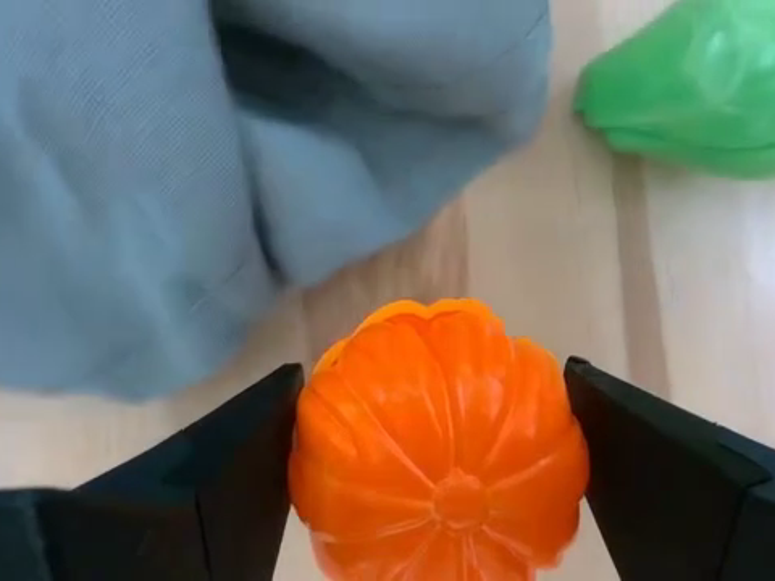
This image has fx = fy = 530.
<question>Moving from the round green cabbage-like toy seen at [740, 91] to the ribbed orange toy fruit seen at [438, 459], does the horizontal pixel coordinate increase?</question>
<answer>no</answer>
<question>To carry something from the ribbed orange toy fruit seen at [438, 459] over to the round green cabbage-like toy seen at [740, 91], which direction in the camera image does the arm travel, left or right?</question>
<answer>right</answer>
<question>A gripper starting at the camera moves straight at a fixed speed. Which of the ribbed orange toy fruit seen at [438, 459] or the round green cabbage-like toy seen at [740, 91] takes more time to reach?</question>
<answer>the round green cabbage-like toy</answer>
